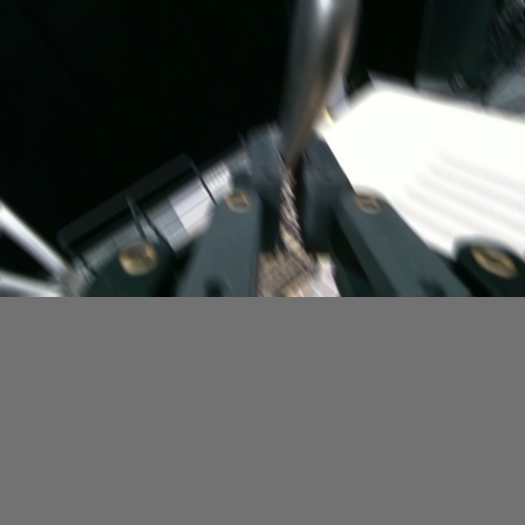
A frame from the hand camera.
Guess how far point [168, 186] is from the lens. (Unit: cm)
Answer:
108.9
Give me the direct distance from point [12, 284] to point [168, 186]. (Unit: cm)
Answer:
90.4
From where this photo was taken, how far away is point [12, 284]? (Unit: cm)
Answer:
20.2
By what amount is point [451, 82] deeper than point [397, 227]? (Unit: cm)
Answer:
133.1
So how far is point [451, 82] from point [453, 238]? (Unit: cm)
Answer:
138.4
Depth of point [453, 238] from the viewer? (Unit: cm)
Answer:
28.0
